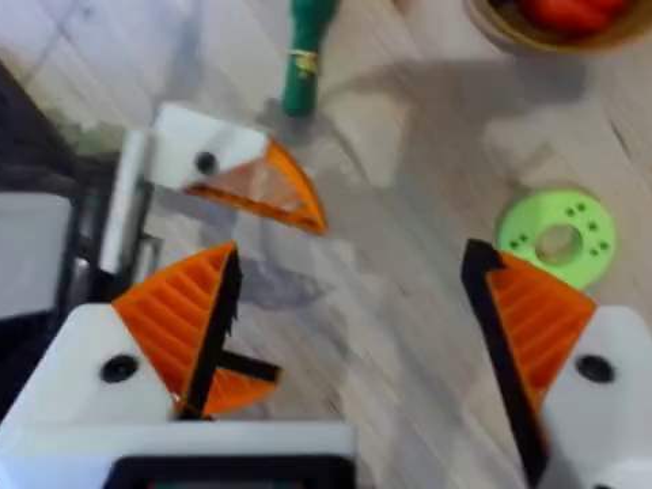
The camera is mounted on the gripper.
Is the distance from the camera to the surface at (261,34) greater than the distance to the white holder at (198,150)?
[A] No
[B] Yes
B
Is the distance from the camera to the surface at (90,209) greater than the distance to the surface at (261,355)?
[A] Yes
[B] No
B
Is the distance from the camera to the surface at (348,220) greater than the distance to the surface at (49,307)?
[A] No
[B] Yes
B
